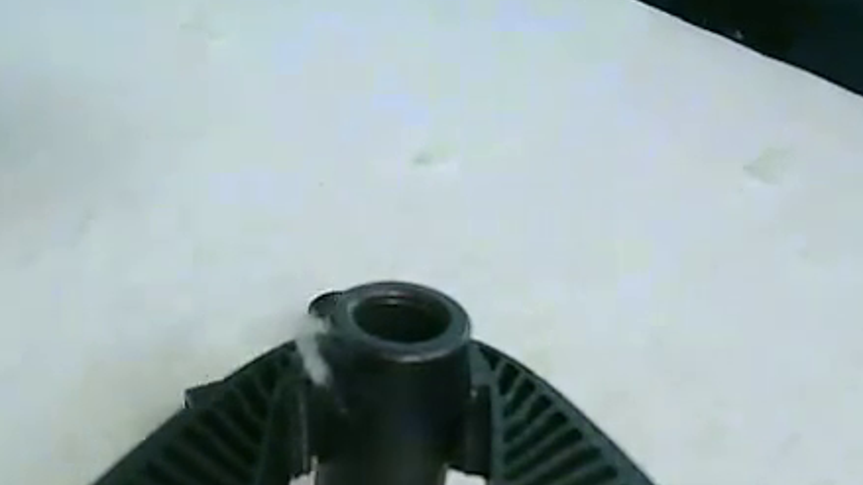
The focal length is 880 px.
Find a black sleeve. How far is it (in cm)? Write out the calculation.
Position in the image: (388, 419)
Opposite edges: (310, 432), (467, 415)
Apparent size = √((467 - 310)² + (432 - 415)²) = 158 px
Real size ≈ 2.2 cm
Depth = focal length × real size / apparent size = 880 × 2.2 / 158 = 12.3 cm
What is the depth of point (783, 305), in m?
0.305
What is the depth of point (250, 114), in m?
0.361
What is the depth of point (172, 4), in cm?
42.6
